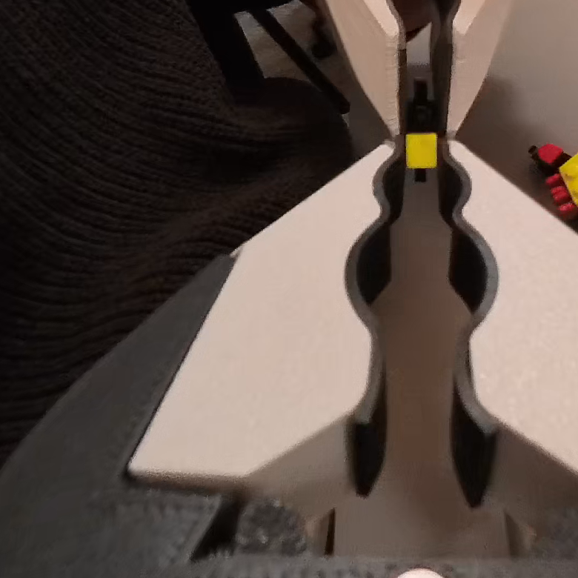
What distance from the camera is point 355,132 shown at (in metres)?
0.294

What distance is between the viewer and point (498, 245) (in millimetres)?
92

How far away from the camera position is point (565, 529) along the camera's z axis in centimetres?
5.8

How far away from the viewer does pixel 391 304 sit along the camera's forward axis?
0.235 meters

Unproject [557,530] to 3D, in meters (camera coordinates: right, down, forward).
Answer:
(0.027, 0.024, 0.058)

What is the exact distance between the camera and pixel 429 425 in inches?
8.04

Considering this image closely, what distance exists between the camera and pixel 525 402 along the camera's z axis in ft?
0.230

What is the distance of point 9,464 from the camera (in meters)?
0.077

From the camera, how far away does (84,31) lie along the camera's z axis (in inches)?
7.96

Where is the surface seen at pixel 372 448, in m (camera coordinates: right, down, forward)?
(0.012, 0.019, 0.078)

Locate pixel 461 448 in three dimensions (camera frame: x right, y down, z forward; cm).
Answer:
(2.4, 2.1, 8.1)

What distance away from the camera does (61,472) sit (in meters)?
0.075
